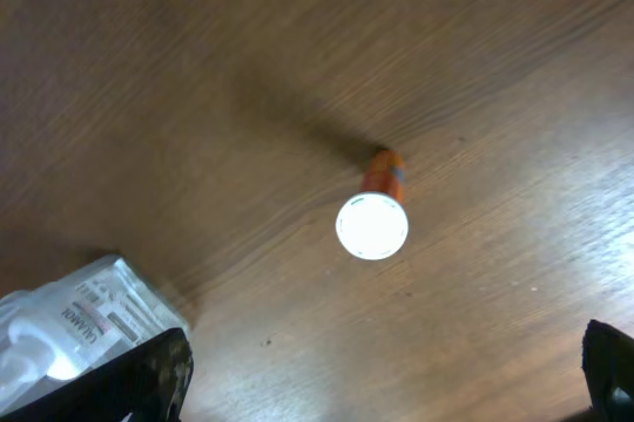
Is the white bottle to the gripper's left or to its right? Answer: left
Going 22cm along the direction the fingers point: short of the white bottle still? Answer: no
